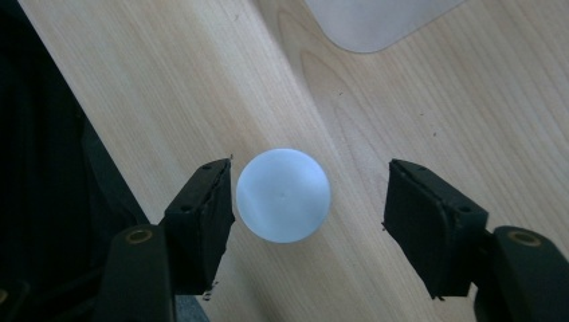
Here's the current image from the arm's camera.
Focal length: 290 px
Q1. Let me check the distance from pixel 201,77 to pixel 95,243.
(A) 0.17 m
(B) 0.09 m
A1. A

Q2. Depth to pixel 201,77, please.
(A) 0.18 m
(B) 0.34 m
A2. A

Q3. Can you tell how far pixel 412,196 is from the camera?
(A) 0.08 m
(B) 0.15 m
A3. A

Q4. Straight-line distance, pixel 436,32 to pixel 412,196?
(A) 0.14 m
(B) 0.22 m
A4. A

